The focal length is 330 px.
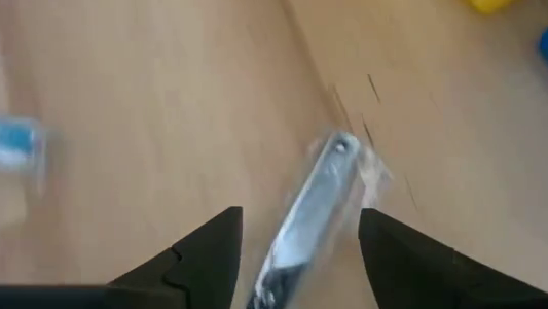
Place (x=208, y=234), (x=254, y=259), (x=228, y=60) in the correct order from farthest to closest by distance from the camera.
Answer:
(x=228, y=60) → (x=254, y=259) → (x=208, y=234)

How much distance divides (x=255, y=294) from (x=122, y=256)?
5.6cm

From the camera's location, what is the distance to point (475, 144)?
14.2 cm

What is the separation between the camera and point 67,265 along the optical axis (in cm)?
13.4

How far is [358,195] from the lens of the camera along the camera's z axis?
13.8cm

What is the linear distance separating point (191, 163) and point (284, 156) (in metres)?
0.040

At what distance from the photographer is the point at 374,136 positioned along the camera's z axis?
5.68 inches

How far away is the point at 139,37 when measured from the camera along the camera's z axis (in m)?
0.159

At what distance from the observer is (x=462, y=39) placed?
0.155m

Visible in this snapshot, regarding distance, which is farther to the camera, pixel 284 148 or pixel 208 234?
pixel 284 148

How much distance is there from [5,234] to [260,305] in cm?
11.0

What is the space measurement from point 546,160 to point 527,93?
0.031m

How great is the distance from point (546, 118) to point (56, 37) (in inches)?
8.98

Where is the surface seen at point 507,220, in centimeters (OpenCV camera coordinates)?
(9.5, 2.7, 13.4)

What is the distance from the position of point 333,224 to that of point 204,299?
7.9cm

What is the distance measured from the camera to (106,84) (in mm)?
154

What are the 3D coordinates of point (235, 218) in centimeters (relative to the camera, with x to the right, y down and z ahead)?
(-1.1, 1.8, 9.5)

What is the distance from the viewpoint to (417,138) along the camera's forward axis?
0.471ft

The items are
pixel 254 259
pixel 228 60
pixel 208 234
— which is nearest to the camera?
pixel 208 234

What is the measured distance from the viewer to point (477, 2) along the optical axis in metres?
0.146

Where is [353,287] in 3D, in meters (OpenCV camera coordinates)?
(0.031, 0.052, 0.129)

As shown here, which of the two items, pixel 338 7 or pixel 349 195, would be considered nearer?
pixel 349 195

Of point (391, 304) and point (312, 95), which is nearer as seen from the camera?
point (391, 304)
